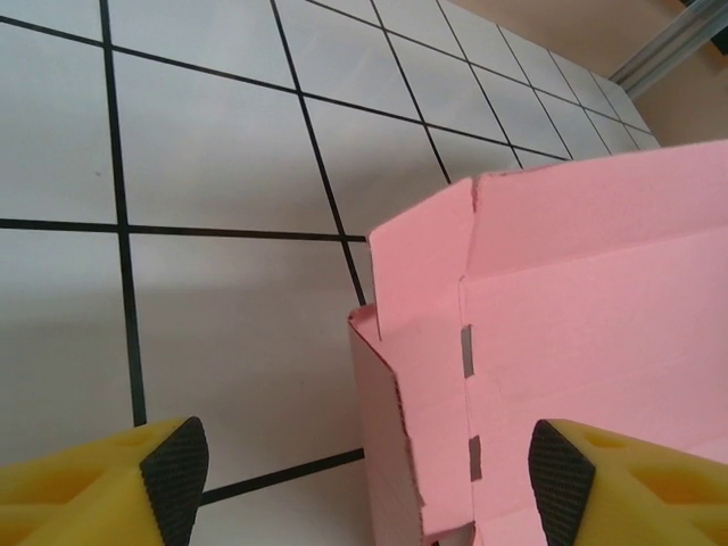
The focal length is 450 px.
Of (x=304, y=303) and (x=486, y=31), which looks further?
(x=486, y=31)

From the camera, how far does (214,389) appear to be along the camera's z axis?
0.160m

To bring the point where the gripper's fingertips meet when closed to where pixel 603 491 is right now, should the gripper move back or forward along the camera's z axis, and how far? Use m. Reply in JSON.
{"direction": "back", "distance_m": 0.027}

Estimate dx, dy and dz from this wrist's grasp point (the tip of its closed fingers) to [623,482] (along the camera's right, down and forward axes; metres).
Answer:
(0.037, -0.004, -0.028)

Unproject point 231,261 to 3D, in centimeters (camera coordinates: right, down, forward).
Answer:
(-5.5, -0.6, 18.8)

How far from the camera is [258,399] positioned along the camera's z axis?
0.166 m

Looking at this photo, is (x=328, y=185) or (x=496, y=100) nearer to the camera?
(x=328, y=185)

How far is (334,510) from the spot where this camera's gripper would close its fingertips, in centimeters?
8.6

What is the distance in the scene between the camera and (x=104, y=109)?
7.47 inches

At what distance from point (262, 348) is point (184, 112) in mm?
121

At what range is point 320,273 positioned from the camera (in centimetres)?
20.9

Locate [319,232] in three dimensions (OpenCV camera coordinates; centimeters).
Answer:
(-2.1, -2.1, 22.1)

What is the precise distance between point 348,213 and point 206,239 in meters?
0.079

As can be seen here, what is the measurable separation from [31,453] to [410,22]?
402 mm

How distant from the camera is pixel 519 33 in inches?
22.07

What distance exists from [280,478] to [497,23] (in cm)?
56.4

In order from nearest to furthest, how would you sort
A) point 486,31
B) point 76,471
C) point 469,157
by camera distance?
point 76,471 → point 469,157 → point 486,31

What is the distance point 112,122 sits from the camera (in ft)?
0.620

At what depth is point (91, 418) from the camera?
13.7cm

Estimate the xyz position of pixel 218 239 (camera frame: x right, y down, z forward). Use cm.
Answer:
(-6.0, -1.5, 19.0)

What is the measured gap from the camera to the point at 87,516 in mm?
58

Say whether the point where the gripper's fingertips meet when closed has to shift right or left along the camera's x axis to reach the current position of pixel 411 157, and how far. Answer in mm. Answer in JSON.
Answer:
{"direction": "right", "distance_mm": 31}

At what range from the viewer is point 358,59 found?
1.038 feet

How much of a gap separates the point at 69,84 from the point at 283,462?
177 mm

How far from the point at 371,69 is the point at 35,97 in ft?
0.692

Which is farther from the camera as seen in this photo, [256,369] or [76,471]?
[256,369]

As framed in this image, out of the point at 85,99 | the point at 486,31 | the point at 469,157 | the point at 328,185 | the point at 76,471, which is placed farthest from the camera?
the point at 486,31
